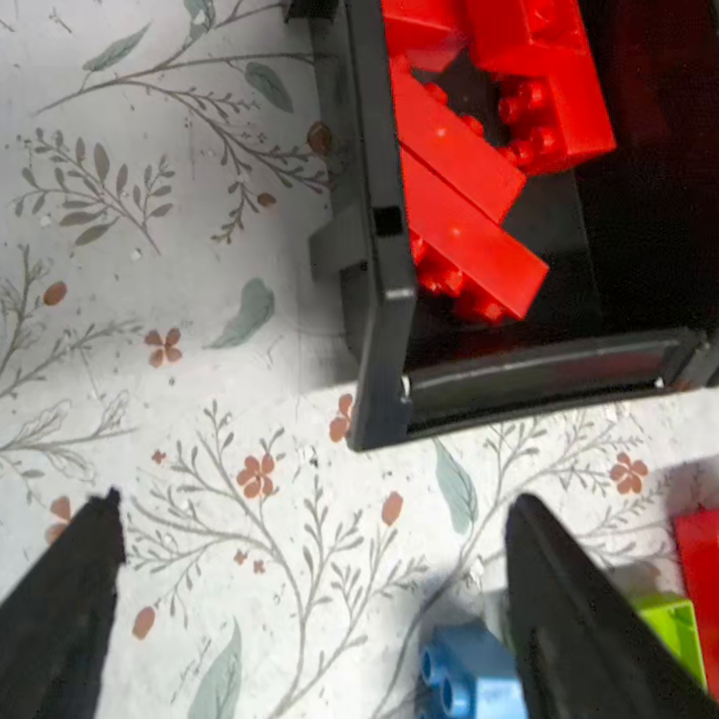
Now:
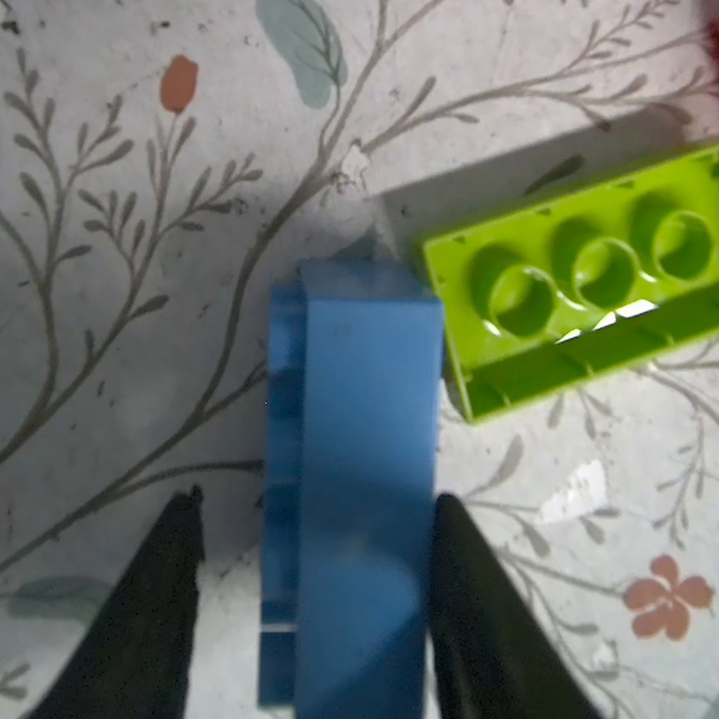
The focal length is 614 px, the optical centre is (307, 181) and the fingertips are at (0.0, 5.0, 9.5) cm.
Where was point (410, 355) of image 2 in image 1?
[520, 718]
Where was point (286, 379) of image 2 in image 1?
out of view
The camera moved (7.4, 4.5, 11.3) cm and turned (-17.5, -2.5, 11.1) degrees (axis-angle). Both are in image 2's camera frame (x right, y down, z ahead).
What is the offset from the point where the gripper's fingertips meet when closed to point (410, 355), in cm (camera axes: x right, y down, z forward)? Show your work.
In image 1: (520, 718)
Lens distortion: small
Corrected for the turn = (520, 718) rotated by (17.5, 2.5, -11.1) degrees = (579, 415)
Shift in x = 579 − 410 = 169 px
Pixels from centre = 579 − 307 = 272 px
Depth = (focal length × move right − pixels from centre × move ahead) / shift = (614 × 7.4 − 272 × 11.3) / 169 = (4543.6 − 3073.6) / 169 = 1470 / 169 = 8.7 cm
Right of the camera ≈ 1.5 cm
Down from the camera ≈ 2.3 cm
Offset = (right, down, depth) − fingertips = (1.5, 2.3, 8.7) − (0.0, 5.0, 9.5) = (1.5, -2.7, -0.8) cm
Between the fingers? no
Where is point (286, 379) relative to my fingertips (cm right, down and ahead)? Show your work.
In image 1: out of view, so can't triangulate
Depth ≈ 8.9 cm
Right of the camera ≈ -0.3 cm
Down from the camera ≈ 2.7 cm
Offset = (right, down, depth) − fingertips = (-0.3, 2.7, 8.9) − (0.0, 5.0, 9.5) = (-0.3, -2.3, -0.6) cm
Between the fingers? no
